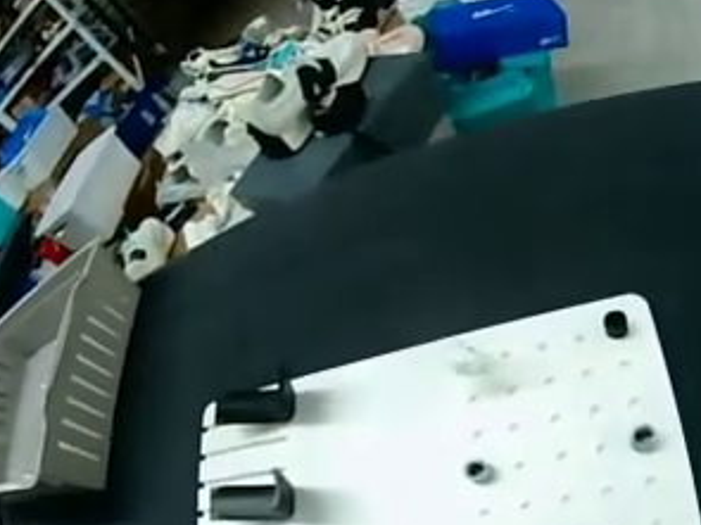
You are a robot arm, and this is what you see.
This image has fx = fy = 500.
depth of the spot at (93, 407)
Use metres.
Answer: 0.413
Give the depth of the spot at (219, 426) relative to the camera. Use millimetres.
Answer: 332
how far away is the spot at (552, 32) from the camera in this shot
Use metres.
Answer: 1.112
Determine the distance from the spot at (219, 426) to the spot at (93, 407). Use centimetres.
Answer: 17.1
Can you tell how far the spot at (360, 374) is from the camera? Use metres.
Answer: 0.292
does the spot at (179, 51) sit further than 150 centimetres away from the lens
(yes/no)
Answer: Yes
